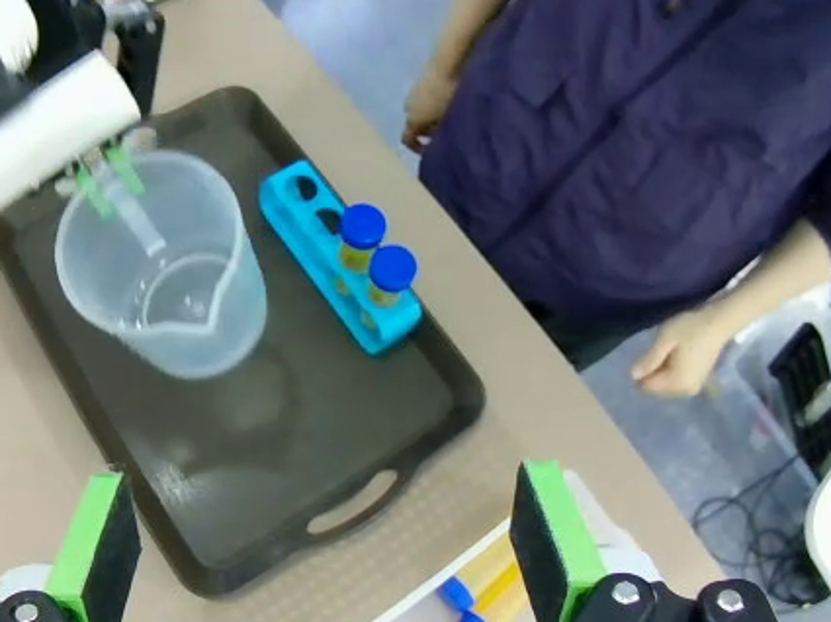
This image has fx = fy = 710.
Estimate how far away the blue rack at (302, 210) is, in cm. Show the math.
Real size ≈ 17.3 cm
Edges: (275, 174), (401, 339)
Apparent size = √((401 − 275)² + (339 − 174)²) = 208 px
Depth = focal length × real size ÷ apparent size = 710 × 17.3 ÷ 208 = 59.1 cm
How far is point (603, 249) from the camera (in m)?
0.646
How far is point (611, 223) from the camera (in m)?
0.620
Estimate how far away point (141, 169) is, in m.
0.365
